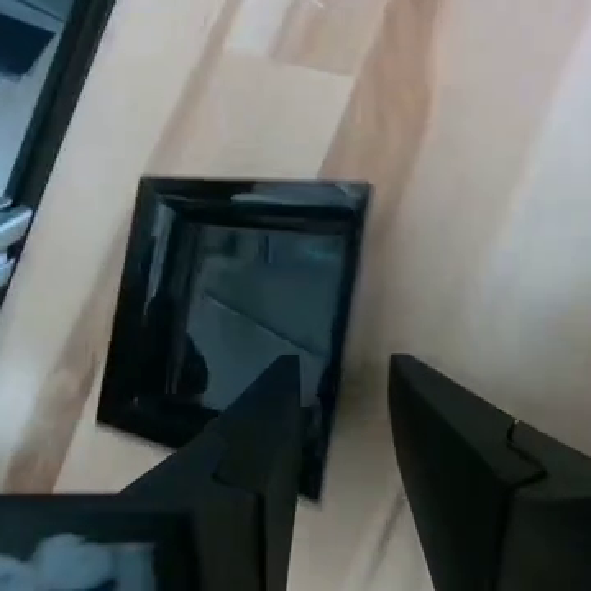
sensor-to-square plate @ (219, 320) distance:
12.9 cm
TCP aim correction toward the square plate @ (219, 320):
left 3.1 cm, up 0.4 cm
